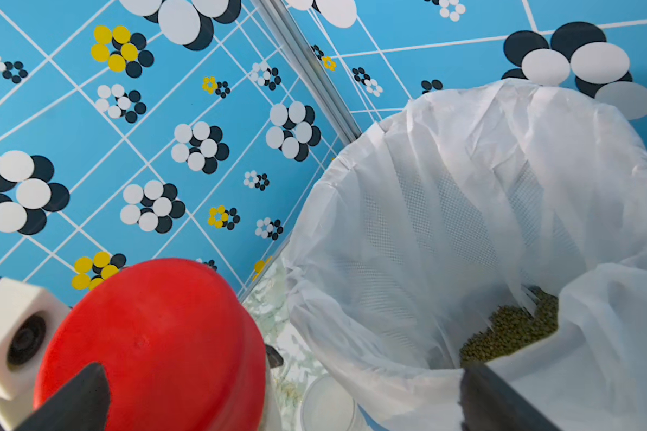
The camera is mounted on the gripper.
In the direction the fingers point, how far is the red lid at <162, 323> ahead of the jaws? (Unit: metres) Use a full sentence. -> The remaining forward travel before the fingers are even with the red lid at <162, 323> is 0.021 m.
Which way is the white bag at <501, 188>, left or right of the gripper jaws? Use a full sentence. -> Measured against the claw, the white bag at <501, 188> lies right.
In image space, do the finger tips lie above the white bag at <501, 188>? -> Nope.
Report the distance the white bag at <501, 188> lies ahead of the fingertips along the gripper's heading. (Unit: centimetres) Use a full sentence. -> In the pointing direction, the distance still to close between the jaws and the white bag at <501, 188> is 23.2 cm.
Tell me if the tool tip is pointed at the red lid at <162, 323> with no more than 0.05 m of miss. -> yep
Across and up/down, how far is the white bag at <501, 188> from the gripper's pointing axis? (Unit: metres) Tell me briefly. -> Move 0.205 m to the right and 0.071 m down.
